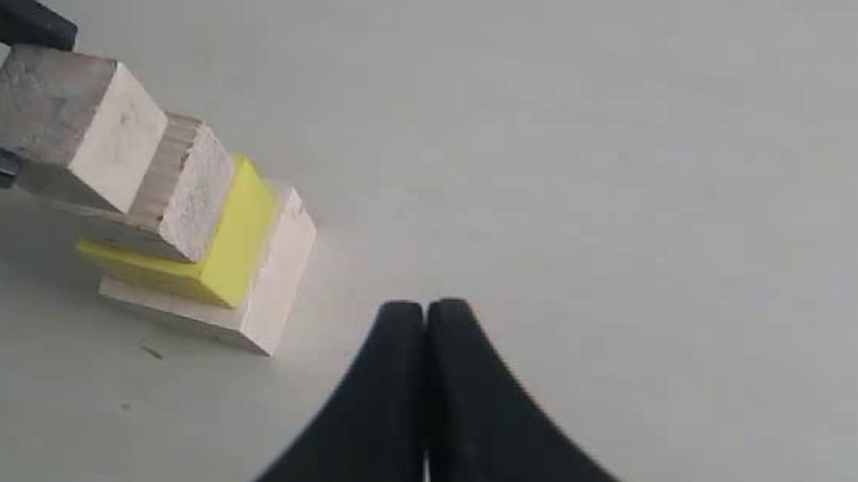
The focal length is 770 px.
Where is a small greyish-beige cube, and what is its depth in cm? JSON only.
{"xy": [83, 127], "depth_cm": 26.8}
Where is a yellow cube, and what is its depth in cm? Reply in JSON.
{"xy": [216, 279], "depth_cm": 35.3}
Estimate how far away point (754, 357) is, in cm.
44.0
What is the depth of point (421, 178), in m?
0.496
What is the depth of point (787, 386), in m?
0.433
